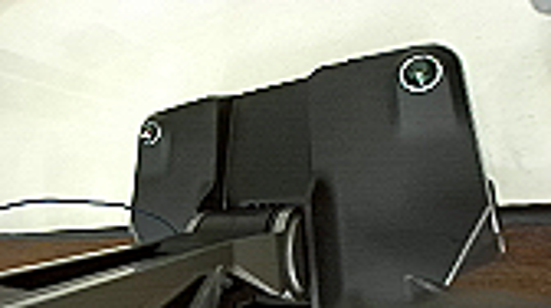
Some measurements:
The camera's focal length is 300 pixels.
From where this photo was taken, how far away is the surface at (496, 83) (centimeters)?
The distance from the camera to the surface at (496, 83) is 61.7 centimeters.

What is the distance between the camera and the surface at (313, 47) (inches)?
Relative to the camera, the surface at (313, 47) sits at a depth of 32.8 inches.

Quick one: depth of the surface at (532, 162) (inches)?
Relative to the camera, the surface at (532, 162) sits at a depth of 22.3 inches.

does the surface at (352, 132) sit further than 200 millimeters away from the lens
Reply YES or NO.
YES

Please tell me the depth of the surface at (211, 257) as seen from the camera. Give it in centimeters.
The surface at (211, 257) sits 29.1 centimeters from the camera.

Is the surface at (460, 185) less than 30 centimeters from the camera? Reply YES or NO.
NO

